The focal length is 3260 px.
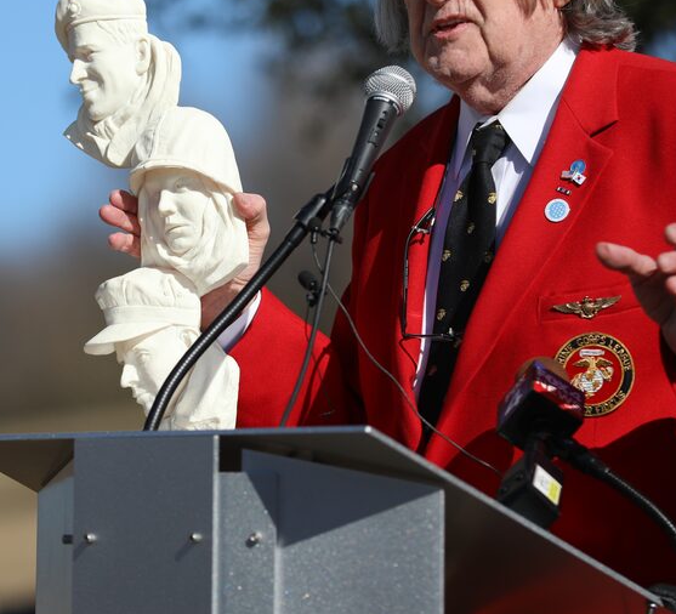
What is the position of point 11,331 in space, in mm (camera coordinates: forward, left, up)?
(30347, 3038, -231)

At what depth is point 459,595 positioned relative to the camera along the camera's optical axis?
3982 mm

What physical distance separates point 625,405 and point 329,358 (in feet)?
3.71

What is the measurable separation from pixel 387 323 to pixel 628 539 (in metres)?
0.89

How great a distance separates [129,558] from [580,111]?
1.65 meters

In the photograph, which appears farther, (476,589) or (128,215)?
(128,215)

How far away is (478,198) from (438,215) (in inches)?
8.5

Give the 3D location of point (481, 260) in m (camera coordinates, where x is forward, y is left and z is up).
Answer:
(5.01, -0.22, 0.07)

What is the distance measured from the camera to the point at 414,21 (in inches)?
211

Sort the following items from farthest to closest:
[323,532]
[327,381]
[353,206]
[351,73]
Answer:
1. [351,73]
2. [327,381]
3. [353,206]
4. [323,532]

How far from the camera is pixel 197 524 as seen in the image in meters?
3.45

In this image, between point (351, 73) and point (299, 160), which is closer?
point (351, 73)

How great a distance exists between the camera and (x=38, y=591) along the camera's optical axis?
4.15m

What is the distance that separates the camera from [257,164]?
73.1ft

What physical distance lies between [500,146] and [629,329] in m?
0.75

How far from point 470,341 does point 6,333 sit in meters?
25.9

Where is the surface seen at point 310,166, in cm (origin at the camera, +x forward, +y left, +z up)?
(2204, 19, 95)

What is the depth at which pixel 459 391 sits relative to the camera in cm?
468

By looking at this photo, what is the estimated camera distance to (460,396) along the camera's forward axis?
15.3 feet

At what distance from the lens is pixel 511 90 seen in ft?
17.3

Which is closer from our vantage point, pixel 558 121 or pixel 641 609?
pixel 641 609

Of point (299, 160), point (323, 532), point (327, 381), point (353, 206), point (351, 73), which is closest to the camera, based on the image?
point (323, 532)

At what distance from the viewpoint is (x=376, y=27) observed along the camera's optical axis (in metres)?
6.09
